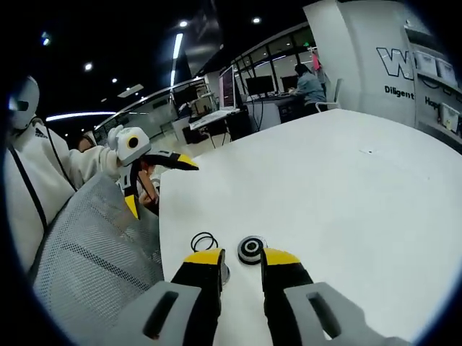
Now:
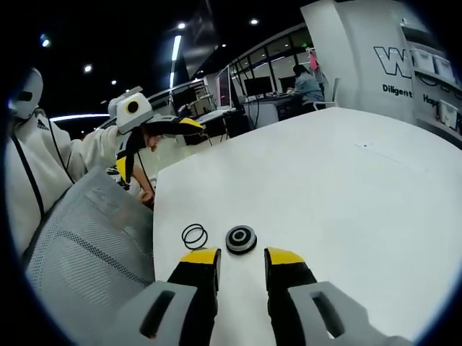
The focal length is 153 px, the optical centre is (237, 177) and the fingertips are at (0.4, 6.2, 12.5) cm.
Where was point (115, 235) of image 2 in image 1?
[122, 245]
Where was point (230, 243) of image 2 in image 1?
[242, 253]
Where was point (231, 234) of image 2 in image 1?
[243, 245]
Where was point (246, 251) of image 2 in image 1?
[258, 261]
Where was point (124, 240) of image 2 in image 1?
[131, 249]
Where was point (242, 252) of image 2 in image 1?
[255, 263]
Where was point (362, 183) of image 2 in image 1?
[366, 190]
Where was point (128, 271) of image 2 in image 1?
[138, 281]
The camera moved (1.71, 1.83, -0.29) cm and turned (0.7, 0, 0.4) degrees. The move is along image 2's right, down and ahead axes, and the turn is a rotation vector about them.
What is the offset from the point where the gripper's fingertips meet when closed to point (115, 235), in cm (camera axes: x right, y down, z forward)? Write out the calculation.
In image 1: (122, 245)
Lens distortion: too large to triangulate
Depth ≈ 19.4 cm
Right of the camera ≈ -21.8 cm
Down from the camera ≈ 10.5 cm
From the fingertips = (right, down, depth) − fingertips = (-21.8, 10.5, 19.4) − (0.4, 6.2, 12.5) = (-22.2, 4.3, 6.9) cm
If I closed now, would that point be between the fingertips? no
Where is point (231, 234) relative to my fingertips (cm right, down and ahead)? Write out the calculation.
In image 1: (243, 245)
Lens distortion: too large to triangulate
Depth ≈ 20.3 cm
Right of the camera ≈ -0.9 cm
Down from the camera ≈ 8.0 cm
From the fingertips = (right, down, depth) − fingertips = (-0.9, 8.0, 20.3) − (0.4, 6.2, 12.5) = (-1.3, 1.8, 7.8) cm
If I closed now, would that point be between the fingertips? no
